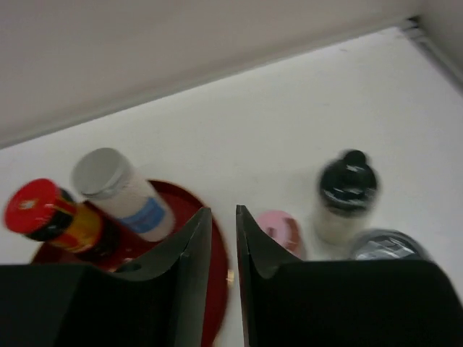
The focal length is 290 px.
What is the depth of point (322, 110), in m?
0.468
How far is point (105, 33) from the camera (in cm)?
46.7
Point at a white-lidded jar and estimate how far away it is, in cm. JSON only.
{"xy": [105, 177], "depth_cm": 28.7}
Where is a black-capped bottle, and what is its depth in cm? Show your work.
Pixel: (348, 191)
Opposite edges: (317, 193), (376, 200)
Size in pixels = sqrt((376 - 317)^2 + (200 - 193)^2) = 59 px
Actual size: about 5.4 cm
Distance = focal length * actual size / size in pixels = 290 * 5.4 / 59 = 26.5 cm
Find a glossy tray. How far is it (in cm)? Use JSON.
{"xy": [182, 202], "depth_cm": 42.7}
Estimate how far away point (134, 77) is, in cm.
55.2
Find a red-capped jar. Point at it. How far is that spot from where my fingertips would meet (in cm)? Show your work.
Where the fingertips would meet: at (223, 212), depth: about 14.9 cm
Red-capped jar: at (42, 212), depth: about 30.0 cm
Ahead = object depth - fingertip depth = 30.0 - 14.9 = 15.1 cm
Right of the fingertips: about -19.8 cm
Down from the fingertips: about 2.0 cm
Straight-line distance = sqrt(ahead^2 + right^2 + down^2) = sqrt(15.1^2 + (-19.8)^2 + 2.0^2) = 25.0 cm
